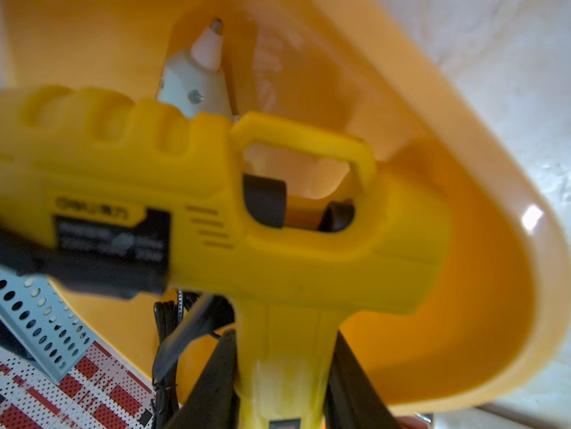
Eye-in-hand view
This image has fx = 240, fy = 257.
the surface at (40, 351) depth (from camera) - 25.5 cm
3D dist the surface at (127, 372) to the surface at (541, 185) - 70.3 cm
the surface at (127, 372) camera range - 52.1 cm
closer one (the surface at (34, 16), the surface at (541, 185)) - the surface at (34, 16)
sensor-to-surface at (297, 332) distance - 6.2 cm
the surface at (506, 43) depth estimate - 8.0 cm
